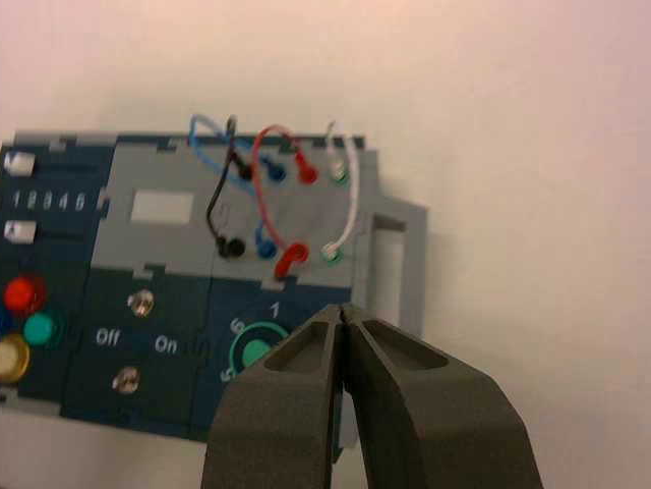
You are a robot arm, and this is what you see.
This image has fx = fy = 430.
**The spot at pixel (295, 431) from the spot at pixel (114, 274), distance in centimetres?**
28.9

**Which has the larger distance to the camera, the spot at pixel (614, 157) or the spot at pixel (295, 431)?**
spot at pixel (614, 157)

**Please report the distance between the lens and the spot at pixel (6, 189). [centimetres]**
34.7

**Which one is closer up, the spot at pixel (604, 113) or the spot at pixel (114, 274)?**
spot at pixel (114, 274)

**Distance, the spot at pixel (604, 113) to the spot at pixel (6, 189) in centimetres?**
50.5

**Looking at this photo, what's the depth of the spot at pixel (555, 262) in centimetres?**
35.0

